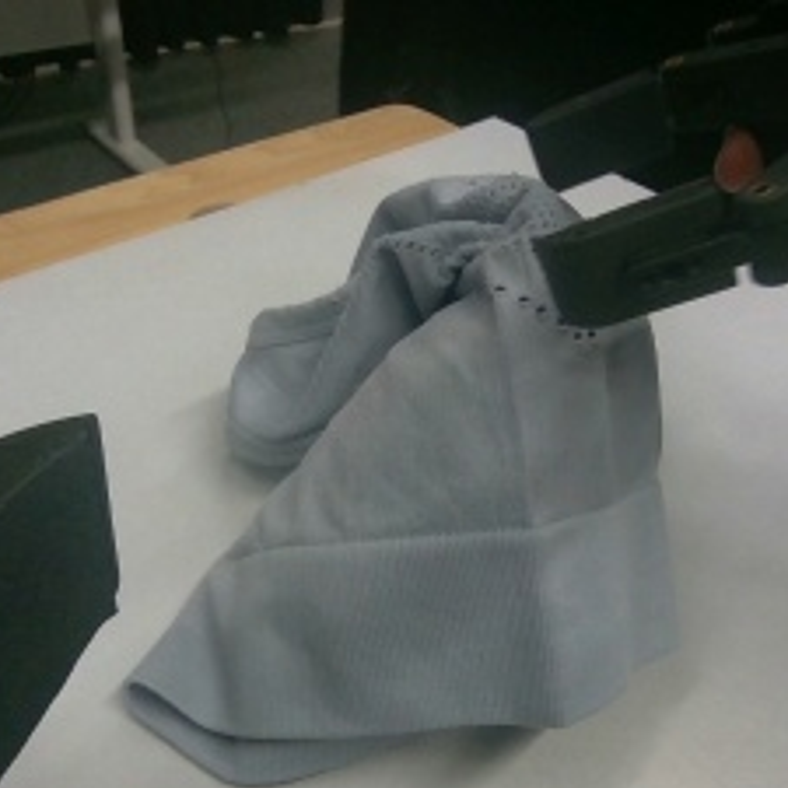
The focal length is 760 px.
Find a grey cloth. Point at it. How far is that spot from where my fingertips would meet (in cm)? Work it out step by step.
Where the fingertips would meet: at (481, 472), depth ≈ 11.4 cm
Grey cloth: at (436, 597), depth ≈ 20.7 cm
Forward = object depth - fingertip depth = 20.7 - 11.4 = 9.3 cm
Right of the fingertips ≈ -0.4 cm
Down from the fingertips ≈ 4.0 cm
Straight-line distance = √(forward² + right² + down²) = √(9.3² + (-0.4)² + 4.0²) = 10.1 cm
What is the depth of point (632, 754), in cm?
24.5
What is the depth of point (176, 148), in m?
1.85
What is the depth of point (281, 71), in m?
2.30
